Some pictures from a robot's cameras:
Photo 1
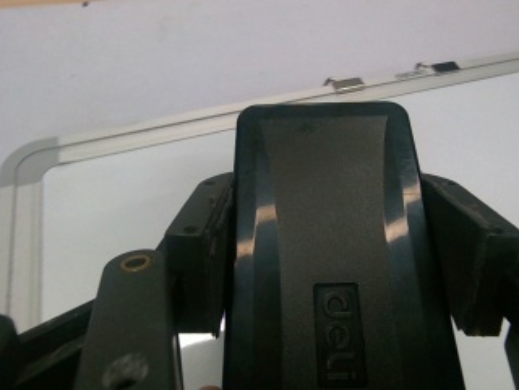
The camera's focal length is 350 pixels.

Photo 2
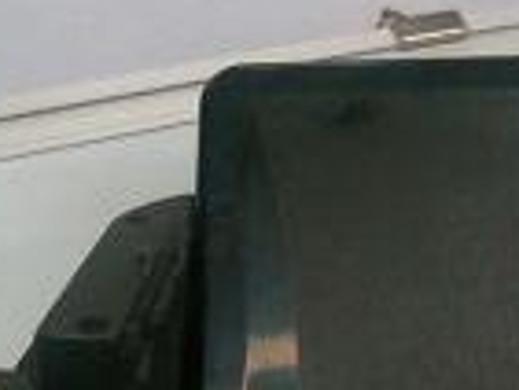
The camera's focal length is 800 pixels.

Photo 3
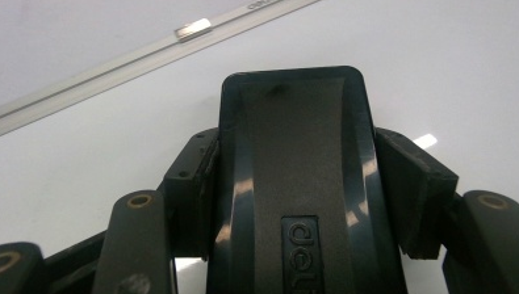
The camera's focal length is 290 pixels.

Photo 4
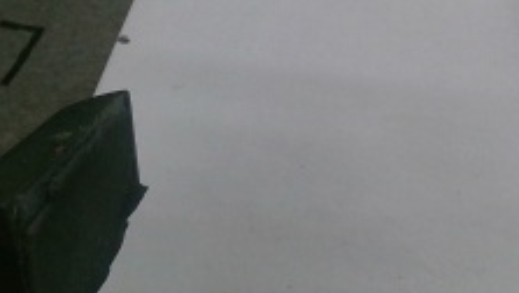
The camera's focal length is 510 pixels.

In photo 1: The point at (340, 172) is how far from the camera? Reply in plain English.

Somewhere near 83 mm.

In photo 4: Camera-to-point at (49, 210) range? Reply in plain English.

69 mm or so.

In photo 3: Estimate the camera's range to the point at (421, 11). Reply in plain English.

Maybe 153 mm.

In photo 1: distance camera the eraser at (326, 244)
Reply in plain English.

Maybe 76 mm.

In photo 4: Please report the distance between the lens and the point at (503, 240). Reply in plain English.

That's 149 mm.

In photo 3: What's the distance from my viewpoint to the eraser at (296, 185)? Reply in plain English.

It's roughly 77 mm from the lens.

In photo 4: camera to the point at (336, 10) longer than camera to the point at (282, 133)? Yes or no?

yes

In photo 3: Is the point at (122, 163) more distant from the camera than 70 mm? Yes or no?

yes

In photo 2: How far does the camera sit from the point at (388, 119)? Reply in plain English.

About 91 mm from the camera.

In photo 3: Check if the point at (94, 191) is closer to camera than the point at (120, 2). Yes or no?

yes

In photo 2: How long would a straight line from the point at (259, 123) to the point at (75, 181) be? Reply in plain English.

Close to 91 mm.

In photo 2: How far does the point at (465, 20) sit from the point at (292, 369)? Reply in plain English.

That's roughly 148 mm.

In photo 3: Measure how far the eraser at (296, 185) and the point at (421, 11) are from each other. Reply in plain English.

Straight line: 139 mm.

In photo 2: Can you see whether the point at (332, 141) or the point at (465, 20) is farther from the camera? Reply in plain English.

The point at (465, 20) sits farther back.

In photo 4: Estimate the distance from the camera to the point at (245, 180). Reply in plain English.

Around 158 mm.

